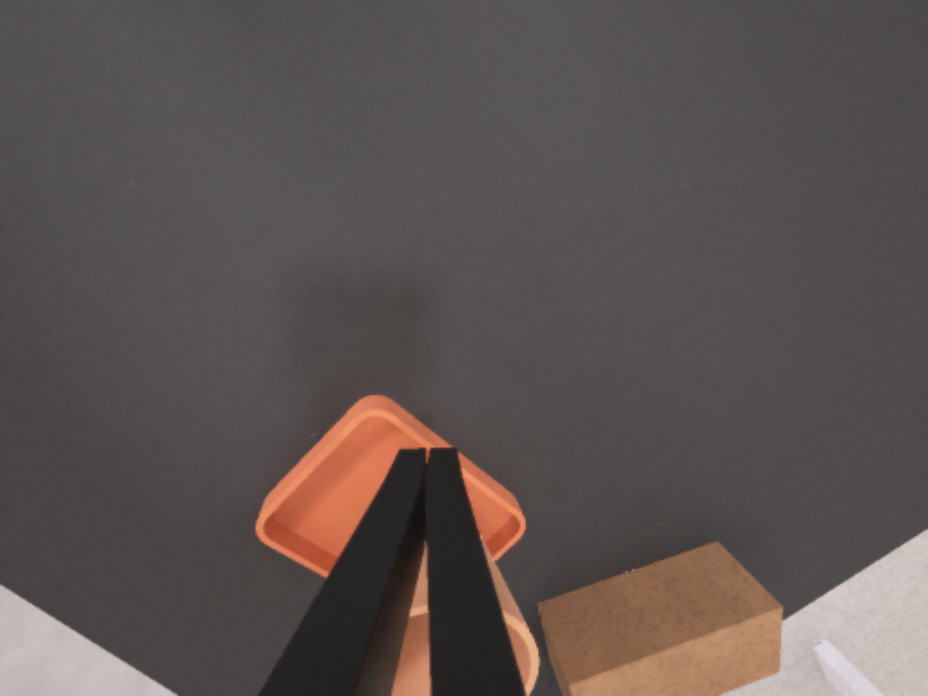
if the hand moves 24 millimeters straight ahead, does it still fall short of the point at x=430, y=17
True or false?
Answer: True.
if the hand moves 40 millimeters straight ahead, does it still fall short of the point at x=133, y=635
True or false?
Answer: True.
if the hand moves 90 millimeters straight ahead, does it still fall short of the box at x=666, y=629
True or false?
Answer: False.
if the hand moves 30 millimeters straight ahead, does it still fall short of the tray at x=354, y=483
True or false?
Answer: True.
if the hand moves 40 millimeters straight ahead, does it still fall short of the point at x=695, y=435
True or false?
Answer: True.
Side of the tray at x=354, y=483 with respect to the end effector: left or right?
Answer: Left.
